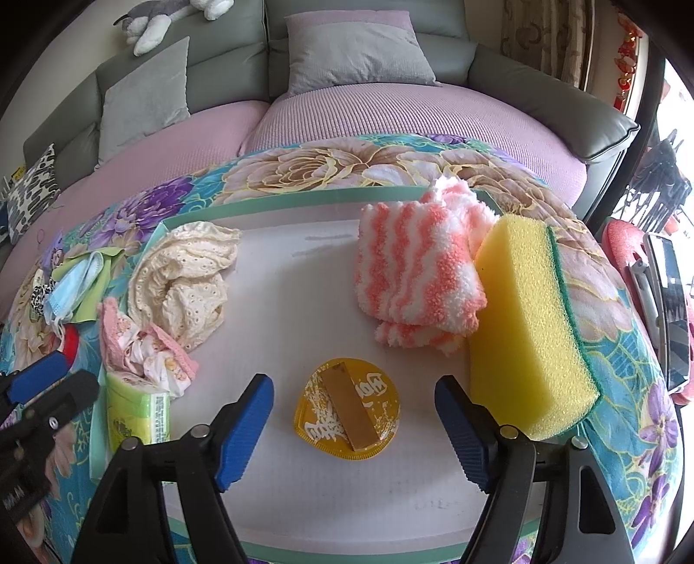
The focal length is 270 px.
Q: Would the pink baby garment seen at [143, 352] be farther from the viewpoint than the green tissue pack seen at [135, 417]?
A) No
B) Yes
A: B) Yes
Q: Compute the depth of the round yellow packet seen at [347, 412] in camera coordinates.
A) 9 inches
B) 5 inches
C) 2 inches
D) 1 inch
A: B) 5 inches
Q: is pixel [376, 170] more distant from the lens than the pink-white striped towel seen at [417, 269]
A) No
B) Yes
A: B) Yes
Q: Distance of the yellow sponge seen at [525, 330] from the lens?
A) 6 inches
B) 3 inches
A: B) 3 inches
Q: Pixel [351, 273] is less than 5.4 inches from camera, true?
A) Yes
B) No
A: B) No
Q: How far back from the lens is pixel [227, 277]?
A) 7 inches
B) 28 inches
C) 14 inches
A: A) 7 inches
